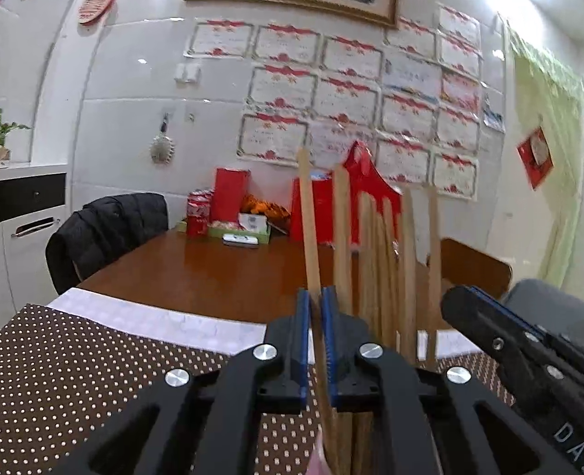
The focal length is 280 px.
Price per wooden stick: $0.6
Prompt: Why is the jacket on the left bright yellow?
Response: The jacket on the left is not yellow; it is black.

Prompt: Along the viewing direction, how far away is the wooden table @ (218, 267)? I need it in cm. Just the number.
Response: 59.6

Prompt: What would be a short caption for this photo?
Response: Wooden sticks near a black gripper

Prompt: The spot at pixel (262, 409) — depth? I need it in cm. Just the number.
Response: 6.7

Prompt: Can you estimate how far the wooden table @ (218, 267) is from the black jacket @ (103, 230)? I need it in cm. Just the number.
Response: 31.7

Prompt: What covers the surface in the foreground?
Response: A dark cloth with light dots

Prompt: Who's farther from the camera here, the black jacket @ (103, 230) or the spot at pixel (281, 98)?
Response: spot at pixel (281, 98)

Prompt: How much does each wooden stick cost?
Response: $0.6

